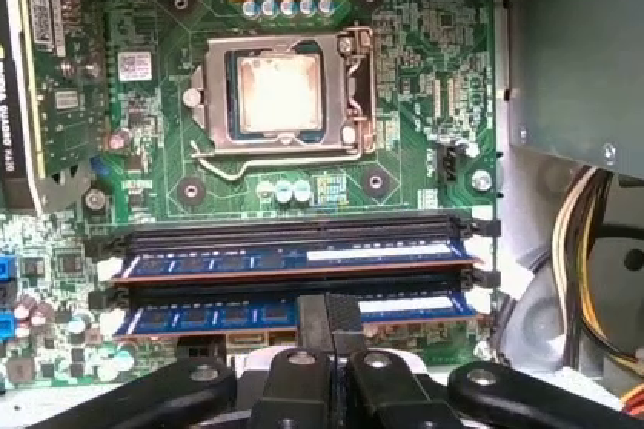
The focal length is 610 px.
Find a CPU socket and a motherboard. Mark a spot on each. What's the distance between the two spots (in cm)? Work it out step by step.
CPU socket: pixel (286, 100), depth: about 24.0 cm
Motherboard: pixel (188, 28), depth: about 24.2 cm
Difference across the image: about 4.9 cm
Depth difference = 24.2 - 24.0 = 0.2 cm
Distance = sqrt(difference across the image^2 + depth difference^2) = sqrt(4.9^2 + 0.2^2) = 4.9 cm
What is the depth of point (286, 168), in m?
0.247
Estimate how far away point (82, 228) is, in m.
0.248
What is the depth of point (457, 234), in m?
0.242
